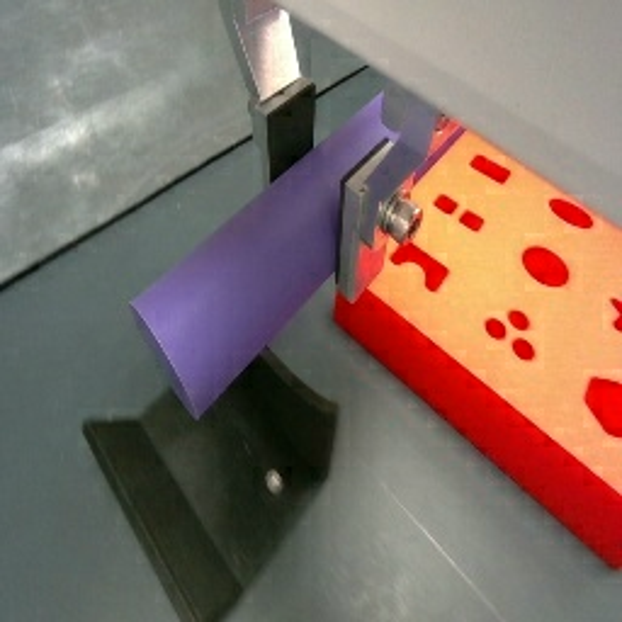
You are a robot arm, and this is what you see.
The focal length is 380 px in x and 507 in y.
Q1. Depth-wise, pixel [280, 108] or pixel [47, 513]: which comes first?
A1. pixel [280, 108]

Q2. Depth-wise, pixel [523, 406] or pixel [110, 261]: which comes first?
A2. pixel [523, 406]

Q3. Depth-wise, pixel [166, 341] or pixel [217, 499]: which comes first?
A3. pixel [166, 341]

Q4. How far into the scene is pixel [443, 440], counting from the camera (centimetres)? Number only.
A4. 27.7

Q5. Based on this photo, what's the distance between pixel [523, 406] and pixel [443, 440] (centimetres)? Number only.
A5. 6.1

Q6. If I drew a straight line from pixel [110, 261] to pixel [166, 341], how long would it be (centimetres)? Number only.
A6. 29.1

